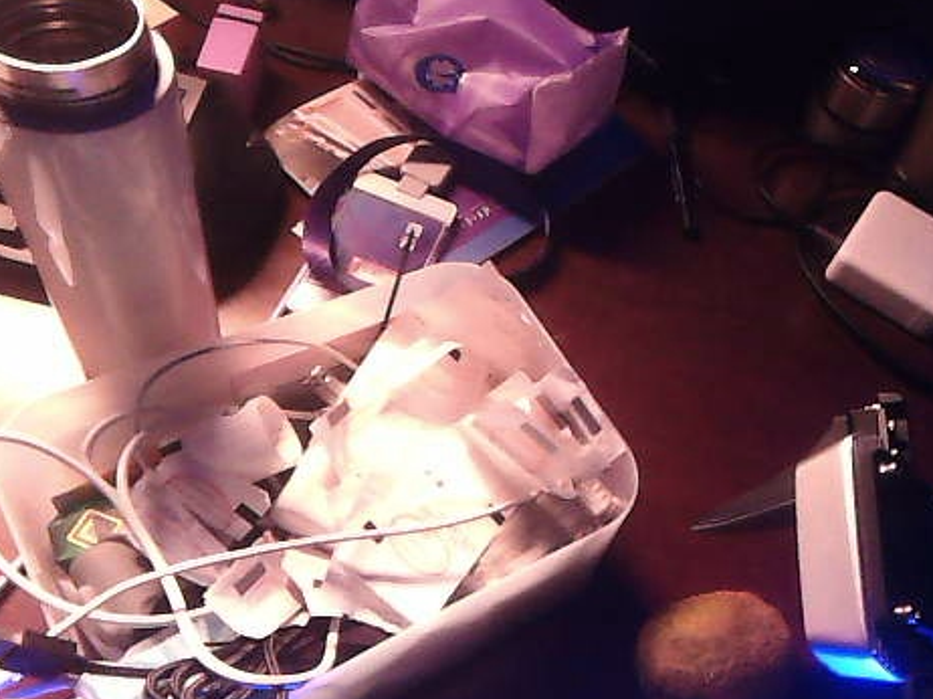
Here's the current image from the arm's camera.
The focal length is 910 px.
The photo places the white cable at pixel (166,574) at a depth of 32.8 cm.
